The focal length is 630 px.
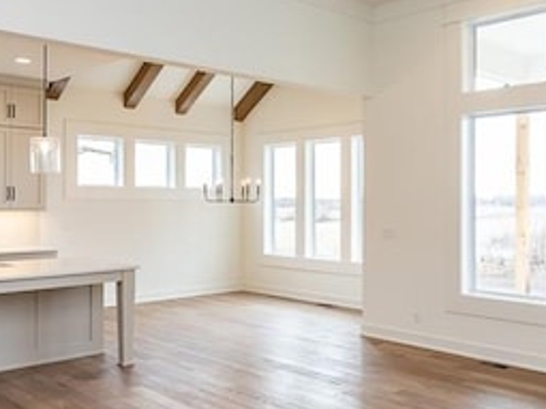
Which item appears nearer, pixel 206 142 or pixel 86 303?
pixel 86 303

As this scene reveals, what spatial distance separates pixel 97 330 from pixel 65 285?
779mm

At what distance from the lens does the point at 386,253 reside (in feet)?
21.0

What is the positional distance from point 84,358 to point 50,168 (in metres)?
1.74

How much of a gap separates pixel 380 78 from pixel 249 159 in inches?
155

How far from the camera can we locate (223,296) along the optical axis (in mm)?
9352

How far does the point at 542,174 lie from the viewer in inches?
213

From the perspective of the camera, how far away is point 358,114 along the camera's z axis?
847 cm

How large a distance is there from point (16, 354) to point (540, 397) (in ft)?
13.7

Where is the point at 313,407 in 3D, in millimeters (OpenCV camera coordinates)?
(276, 1397, 4293)

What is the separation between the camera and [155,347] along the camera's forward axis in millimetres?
6013

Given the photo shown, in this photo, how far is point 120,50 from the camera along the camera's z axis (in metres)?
4.38

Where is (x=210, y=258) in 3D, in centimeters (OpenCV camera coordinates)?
(-97, 83, 972)

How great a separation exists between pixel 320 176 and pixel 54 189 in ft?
12.1

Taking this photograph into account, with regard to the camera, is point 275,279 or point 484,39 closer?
point 484,39

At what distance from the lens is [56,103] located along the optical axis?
8109mm

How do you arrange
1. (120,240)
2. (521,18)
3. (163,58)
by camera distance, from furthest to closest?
(120,240), (521,18), (163,58)

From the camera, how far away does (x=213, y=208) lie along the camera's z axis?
977cm

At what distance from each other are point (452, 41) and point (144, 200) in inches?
194

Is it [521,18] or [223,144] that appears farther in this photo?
[223,144]

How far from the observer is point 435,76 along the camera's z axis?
19.6 feet

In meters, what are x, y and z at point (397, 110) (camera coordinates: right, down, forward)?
(1.24, -0.95, 6.31)

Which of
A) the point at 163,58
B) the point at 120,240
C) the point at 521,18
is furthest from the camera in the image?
the point at 120,240
